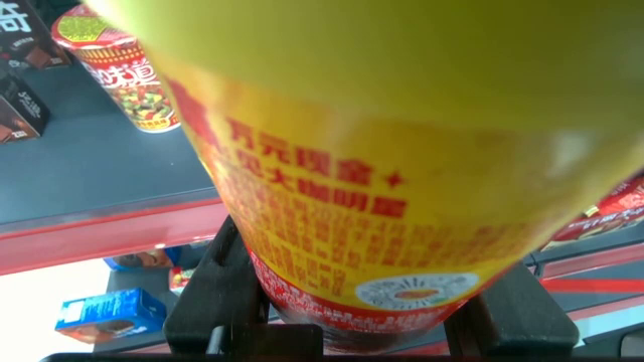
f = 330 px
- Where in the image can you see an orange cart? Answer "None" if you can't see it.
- None
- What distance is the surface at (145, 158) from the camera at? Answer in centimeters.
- 31.7 centimeters.
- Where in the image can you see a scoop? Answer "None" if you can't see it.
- None
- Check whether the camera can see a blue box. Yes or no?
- Yes.
